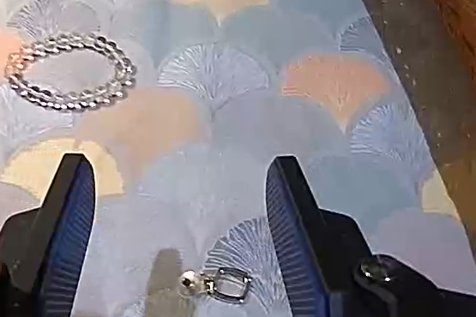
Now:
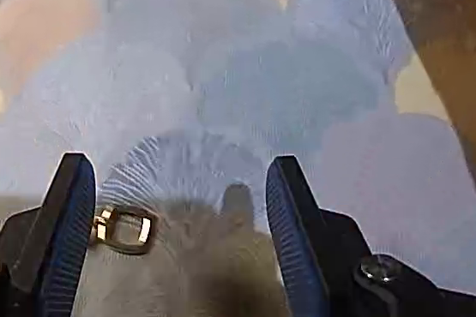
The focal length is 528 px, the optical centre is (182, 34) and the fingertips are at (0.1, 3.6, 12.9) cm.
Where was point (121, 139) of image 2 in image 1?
[225, 220]
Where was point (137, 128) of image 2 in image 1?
[237, 213]
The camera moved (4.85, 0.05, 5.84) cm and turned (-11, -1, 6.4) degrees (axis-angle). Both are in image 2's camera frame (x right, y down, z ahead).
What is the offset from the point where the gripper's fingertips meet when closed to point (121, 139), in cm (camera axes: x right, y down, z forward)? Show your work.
In image 1: (225, 220)
Lens distortion: small
With the camera's turn undone = (225, 220) rotated by (11, 1, -6.4) degrees = (246, 106)
Shift in x = 246 - 121 = 125 px
Pixels from centre = 246 - 182 = 64 px
Depth = (focal length · move right - pixels from centre · move ahead) / shift = (528 · 4.85 - 64 · 5.84) / 125 = (2560.8 - 373.76) / 125 = 2187.04 / 125 = 17.5 cm
Right of the camera = (x - centre x) · depth / focal length = (121 - 182) · 17.5 / 528 = -2.0 cm
Down from the camera = (y - centre y) · depth / focal length = (139 - 34) · 17.5 / 528 = 3.5 cm
Offset = (right, down, depth) - fingertips = (-2.0, 3.5, 17.5) - (0.1, 3.6, 12.9) = (-2.1, -0.1, 4.6) cm
Between the fingers? no
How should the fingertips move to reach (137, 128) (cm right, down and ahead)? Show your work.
In image 1: (237, 213)
Lens distortion: small
With the camera's turn undone = (237, 213) rotated by (11, 1, -6.4) degrees = (257, 99)
Shift in x = 257 - 137 = 120 px
Pixels from centre = 257 - 182 = 75 px
Depth = (focal length · move right - pixels from centre · move ahead) / shift = (528 · 4.85 - 75 · 5.84) / 120 = (2560.8 - 438) / 120 = 2122.8 / 120 = 17.7 cm
Right of the camera = (x - centre x) · depth / focal length = (137 - 182) · 17.7 / 528 = -1.5 cm
Down from the camera = (y - centre y) · depth / focal length = (128 - 34) · 17.7 / 528 = 3.2 cm
Offset = (right, down, depth) - fingertips = (-1.5, 3.2, 17.7) - (0.1, 3.6, 12.9) = (-1.6, -0.4, 4.8) cm
Between the fingers? no
